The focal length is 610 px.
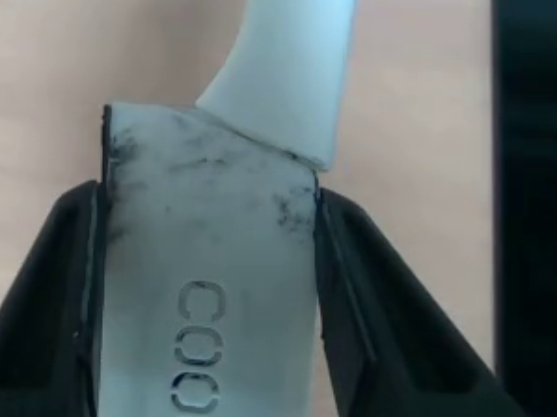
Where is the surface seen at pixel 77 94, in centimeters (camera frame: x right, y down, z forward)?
(-11.5, -6.6, 33.8)

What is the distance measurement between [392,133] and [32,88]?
0.205 meters

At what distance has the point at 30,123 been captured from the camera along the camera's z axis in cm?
32.5

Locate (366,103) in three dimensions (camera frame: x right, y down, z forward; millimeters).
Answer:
(47, -59, 360)

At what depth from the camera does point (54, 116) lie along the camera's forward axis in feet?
1.082

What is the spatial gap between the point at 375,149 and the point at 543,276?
0.102m

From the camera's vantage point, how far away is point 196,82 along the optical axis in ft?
1.153

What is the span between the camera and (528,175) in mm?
348

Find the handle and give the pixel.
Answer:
(302,47)

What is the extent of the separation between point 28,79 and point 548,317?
0.986ft

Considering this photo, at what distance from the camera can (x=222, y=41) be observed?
0.368m

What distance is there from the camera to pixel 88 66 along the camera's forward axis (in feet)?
1.141

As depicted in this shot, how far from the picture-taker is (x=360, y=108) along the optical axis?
0.358 m

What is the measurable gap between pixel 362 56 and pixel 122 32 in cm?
14.4

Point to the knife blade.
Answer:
(203, 352)

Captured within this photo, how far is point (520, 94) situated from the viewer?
0.366 metres
